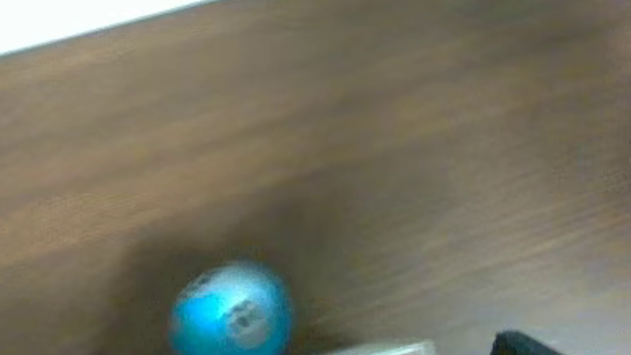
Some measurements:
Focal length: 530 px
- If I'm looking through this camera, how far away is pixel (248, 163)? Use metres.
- 0.348 m
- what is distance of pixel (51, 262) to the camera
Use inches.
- 12.1 in
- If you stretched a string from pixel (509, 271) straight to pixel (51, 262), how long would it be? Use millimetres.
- 288 mm
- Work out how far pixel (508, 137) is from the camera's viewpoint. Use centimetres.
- 38.3 cm
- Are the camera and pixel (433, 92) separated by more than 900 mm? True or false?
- false
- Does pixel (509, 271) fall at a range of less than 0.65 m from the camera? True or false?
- true
